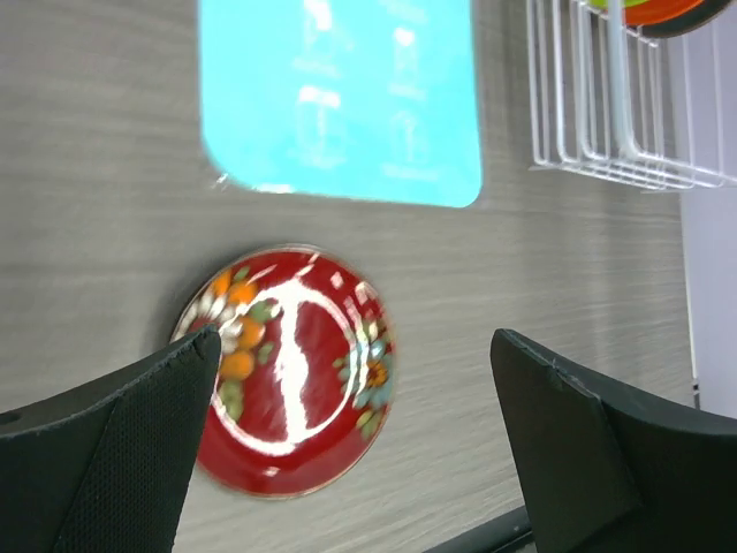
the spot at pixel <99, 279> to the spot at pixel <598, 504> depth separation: 0.161 metres.
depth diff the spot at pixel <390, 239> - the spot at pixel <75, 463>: 0.285 metres.
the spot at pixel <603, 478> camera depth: 0.082 metres.
